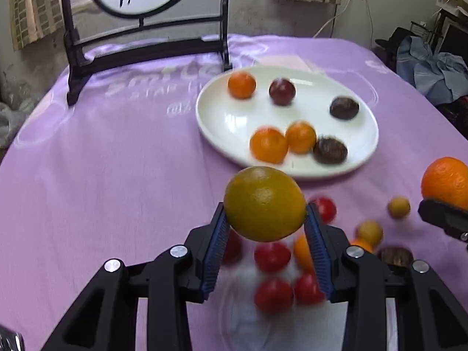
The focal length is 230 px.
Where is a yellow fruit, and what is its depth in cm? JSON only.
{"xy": [264, 202], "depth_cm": 9.6}
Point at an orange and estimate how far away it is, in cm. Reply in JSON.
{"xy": [448, 180], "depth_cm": 11.0}
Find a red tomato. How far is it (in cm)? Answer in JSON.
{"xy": [272, 257], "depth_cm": 16.8}
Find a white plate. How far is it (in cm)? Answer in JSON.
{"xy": [227, 121], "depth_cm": 30.9}
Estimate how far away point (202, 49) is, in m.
0.424
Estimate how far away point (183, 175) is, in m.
0.242
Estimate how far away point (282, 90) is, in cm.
33.1
